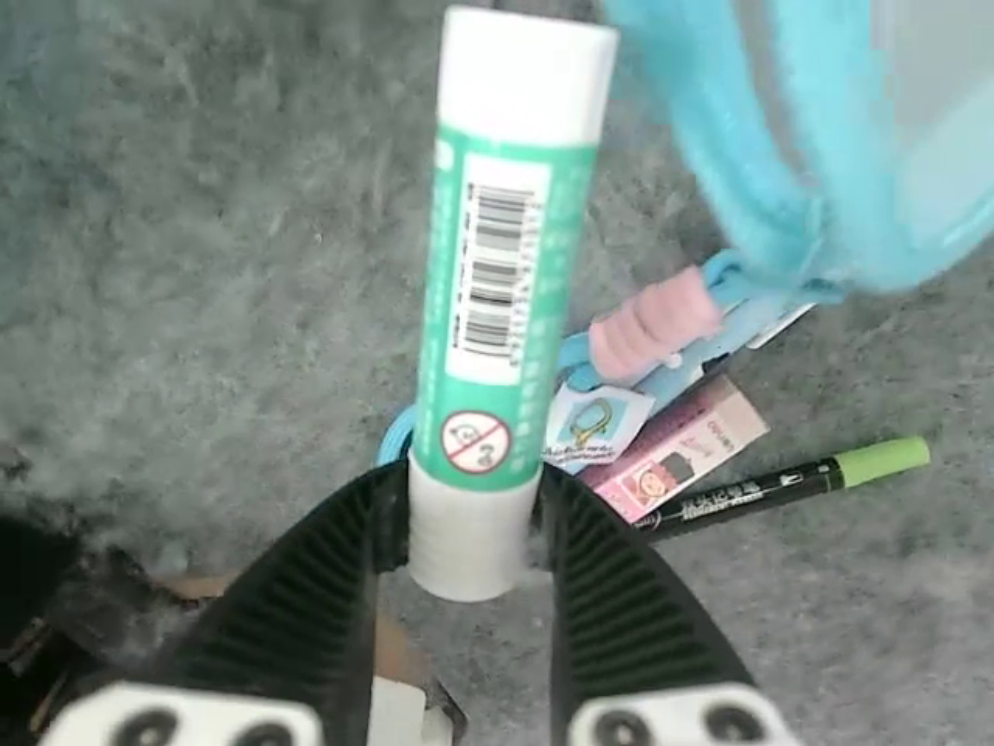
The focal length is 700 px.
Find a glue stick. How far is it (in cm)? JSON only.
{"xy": [507, 263], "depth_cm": 9.4}
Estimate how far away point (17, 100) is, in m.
0.174
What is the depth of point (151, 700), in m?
0.073
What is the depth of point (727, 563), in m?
0.229
